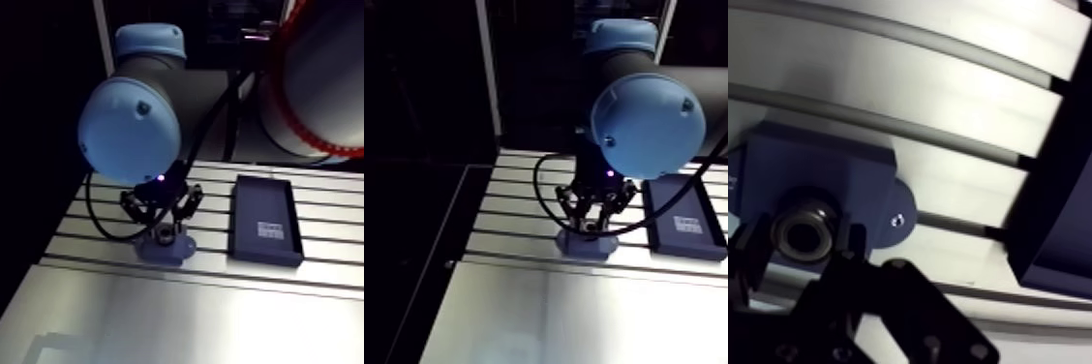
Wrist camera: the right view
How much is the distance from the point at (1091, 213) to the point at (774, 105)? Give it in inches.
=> roughly 8.2in
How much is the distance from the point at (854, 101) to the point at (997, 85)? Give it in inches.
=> roughly 3.0in
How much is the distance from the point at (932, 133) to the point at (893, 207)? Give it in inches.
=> roughly 1.8in
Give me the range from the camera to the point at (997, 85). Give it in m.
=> The camera is 0.193m from the point at (997, 85).
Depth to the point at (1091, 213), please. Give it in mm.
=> Roughly 227mm from the viewpoint.
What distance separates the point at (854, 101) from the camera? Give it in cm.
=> It's 18.9cm away.
